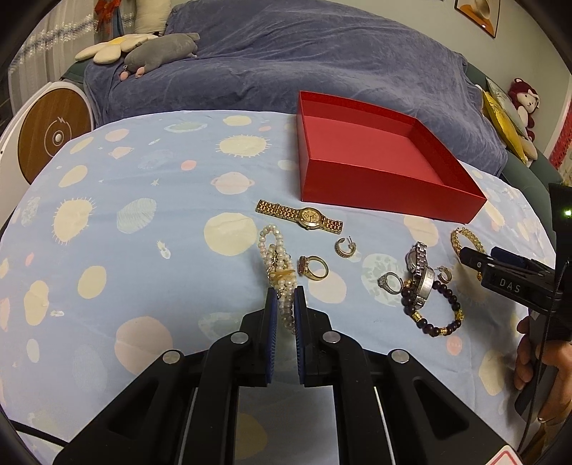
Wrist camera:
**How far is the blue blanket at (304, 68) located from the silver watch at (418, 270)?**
90.4 centimetres

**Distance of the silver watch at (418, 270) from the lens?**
16.2 centimetres

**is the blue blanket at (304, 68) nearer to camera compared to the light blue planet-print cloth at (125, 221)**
no

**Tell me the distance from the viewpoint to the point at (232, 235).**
17.8 centimetres

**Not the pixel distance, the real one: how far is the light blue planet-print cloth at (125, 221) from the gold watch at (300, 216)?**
16.9 centimetres

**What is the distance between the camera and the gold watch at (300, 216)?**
19.3 centimetres

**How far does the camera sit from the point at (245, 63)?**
71.7 centimetres

